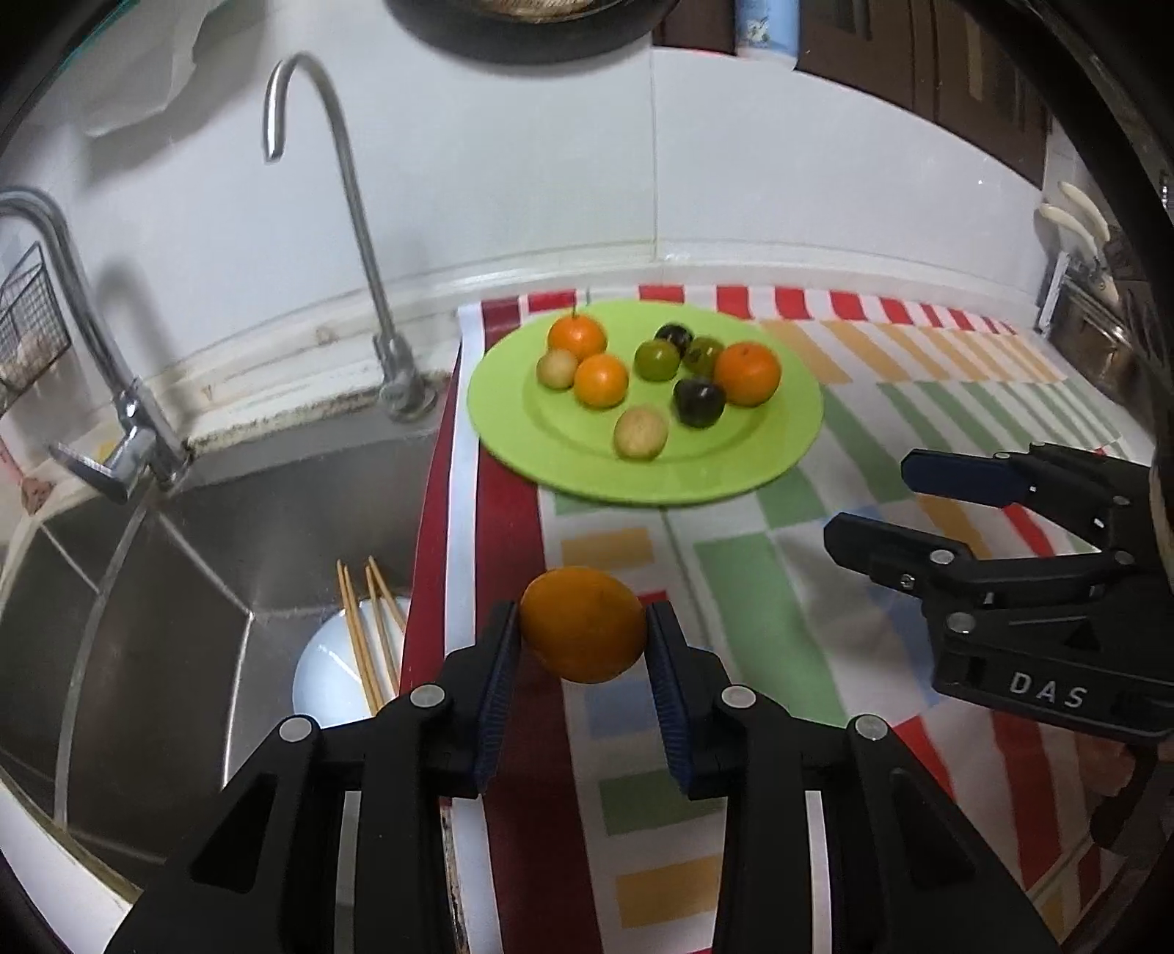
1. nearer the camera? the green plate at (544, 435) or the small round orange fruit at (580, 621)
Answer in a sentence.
Of the green plate at (544, 435) and the small round orange fruit at (580, 621), the one in front from the camera's view is the small round orange fruit.
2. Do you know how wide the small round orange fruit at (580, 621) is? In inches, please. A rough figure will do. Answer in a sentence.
The physical width of the small round orange fruit at (580, 621) comes out to 1 in.
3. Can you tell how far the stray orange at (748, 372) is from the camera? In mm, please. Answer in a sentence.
The stray orange at (748, 372) is at a depth of 242 mm.
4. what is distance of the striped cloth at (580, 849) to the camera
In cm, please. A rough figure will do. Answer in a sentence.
The camera is separated from the striped cloth at (580, 849) by 12 cm.
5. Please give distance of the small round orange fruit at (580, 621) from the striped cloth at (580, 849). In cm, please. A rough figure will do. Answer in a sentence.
Measured in 3D, the distance from the small round orange fruit at (580, 621) to the striped cloth at (580, 849) is 9 cm.
